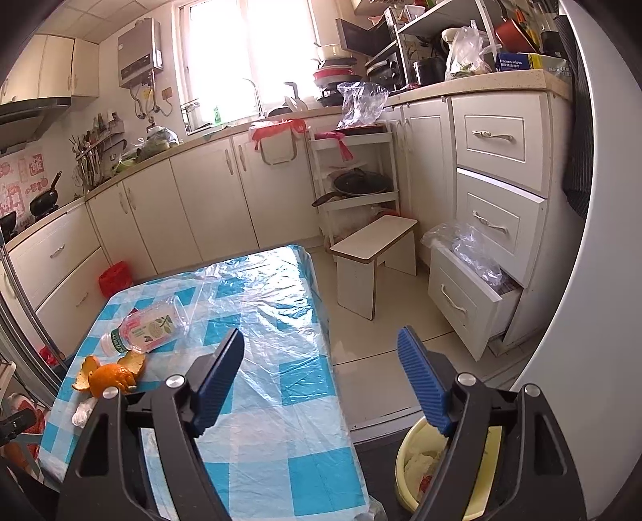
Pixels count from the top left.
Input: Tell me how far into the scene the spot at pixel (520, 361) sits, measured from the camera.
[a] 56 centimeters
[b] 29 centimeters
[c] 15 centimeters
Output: [a] 56 centimeters
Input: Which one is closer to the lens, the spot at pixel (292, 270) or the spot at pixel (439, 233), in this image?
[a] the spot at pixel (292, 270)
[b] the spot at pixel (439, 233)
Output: [a] the spot at pixel (292, 270)
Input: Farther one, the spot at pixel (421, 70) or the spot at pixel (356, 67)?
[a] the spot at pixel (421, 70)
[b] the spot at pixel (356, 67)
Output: [b] the spot at pixel (356, 67)
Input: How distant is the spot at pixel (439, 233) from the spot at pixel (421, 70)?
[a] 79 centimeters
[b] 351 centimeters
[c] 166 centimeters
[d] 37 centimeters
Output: [a] 79 centimeters
